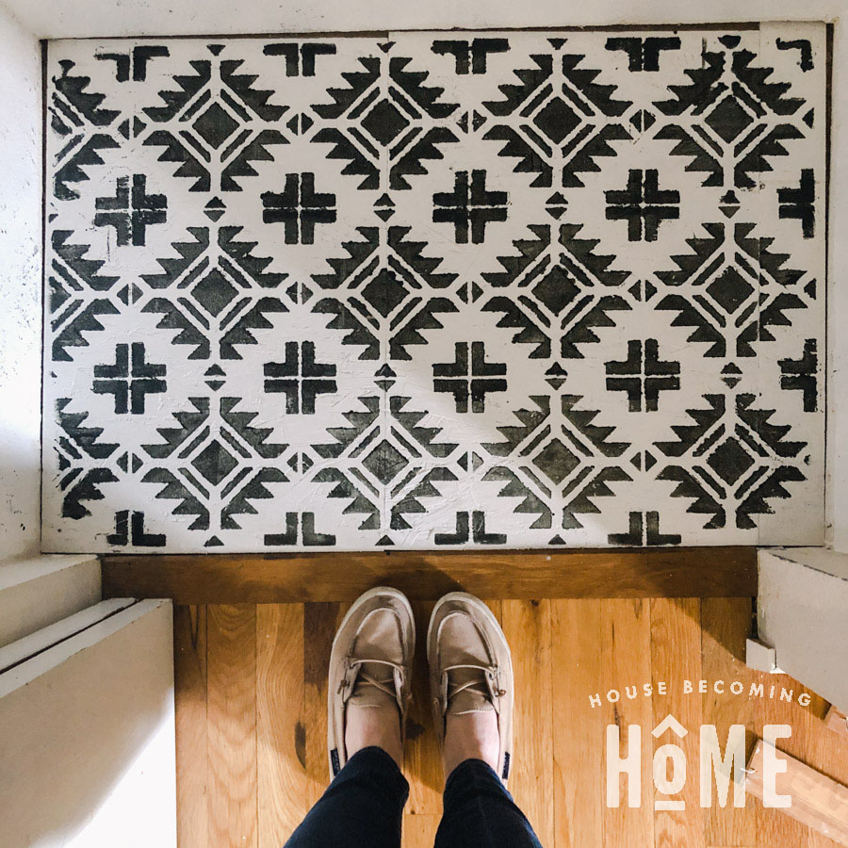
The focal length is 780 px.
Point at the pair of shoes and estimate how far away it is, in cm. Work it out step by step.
Position in the image: (448, 658)
Edges: (331, 660), (512, 671)
Size in the image = sqrt((512 - 331)**2 + (671 - 660)**2) = 181 px
Physical size ~ 22.3 cm
Depth = focal length * physical size / size in the image = 780 * 22.3 / 181 = 96.1 cm
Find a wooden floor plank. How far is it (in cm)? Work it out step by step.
Position in the image: (436, 576)
Edges: (106, 576), (752, 571)
Size in the image = sqrt((752 - 106)**2 + (576 - 571)**2) = 646 px
Physical size ~ 80.9 cm
Depth = focal length * physical size / size in the image = 780 * 80.9 / 646 = 97.7 cm
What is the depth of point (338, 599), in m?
0.978
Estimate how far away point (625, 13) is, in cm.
95.0
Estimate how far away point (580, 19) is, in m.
0.958
